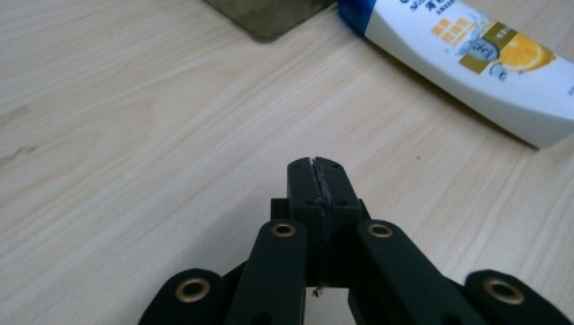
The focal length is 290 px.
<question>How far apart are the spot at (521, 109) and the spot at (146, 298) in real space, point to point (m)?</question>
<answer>0.21 meters</answer>
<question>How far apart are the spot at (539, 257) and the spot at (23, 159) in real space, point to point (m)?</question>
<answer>0.26 meters</answer>
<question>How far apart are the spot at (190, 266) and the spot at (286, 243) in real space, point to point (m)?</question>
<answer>0.08 meters</answer>
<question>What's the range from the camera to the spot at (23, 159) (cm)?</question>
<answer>It's roughly 15 centimeters from the lens.</answer>
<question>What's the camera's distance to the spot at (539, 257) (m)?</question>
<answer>Approximately 0.14 meters.</answer>
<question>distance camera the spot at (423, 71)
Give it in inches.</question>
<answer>The camera is 7 inches from the spot at (423, 71).</answer>
